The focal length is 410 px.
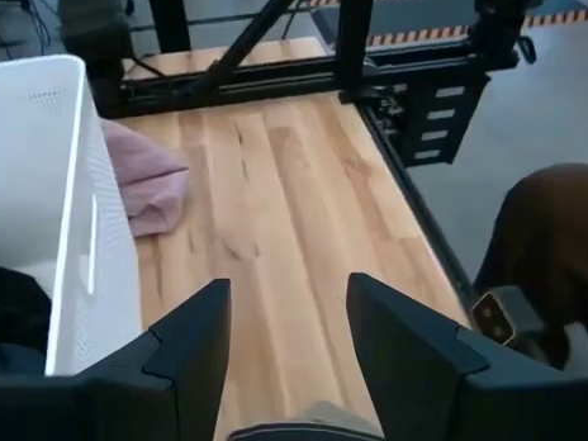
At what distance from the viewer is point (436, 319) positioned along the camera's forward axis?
8.1 cm

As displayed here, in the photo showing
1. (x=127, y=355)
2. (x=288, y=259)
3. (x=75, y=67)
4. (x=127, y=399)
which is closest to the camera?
(x=127, y=399)

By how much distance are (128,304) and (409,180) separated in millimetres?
369

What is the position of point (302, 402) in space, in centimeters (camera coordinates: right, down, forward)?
(0.6, 15.6, 35.1)

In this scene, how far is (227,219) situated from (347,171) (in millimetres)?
172

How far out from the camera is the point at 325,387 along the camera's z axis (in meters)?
0.361

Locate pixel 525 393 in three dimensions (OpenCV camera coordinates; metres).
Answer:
(0.027, 0.021, 0.051)

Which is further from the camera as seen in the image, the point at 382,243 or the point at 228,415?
the point at 382,243

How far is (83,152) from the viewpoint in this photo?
10.13 inches

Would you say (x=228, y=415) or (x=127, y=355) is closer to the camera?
(x=127, y=355)

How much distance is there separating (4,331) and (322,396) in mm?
290

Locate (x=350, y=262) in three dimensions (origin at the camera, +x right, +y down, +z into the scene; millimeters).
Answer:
(59, 46, 449)

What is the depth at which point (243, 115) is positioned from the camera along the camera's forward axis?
61.9 cm

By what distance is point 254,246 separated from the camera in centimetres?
45.9

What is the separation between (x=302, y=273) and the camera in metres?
0.439

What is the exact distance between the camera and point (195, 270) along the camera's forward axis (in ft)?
1.423

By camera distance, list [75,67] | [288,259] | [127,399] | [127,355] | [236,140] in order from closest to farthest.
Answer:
[127,399], [127,355], [75,67], [288,259], [236,140]

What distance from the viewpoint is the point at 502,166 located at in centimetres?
160.3

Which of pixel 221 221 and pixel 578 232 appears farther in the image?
pixel 578 232

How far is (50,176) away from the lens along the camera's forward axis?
1.117 feet

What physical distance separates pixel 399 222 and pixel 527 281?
386 millimetres

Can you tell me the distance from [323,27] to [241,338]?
88.69 inches

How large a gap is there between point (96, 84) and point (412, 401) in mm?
619
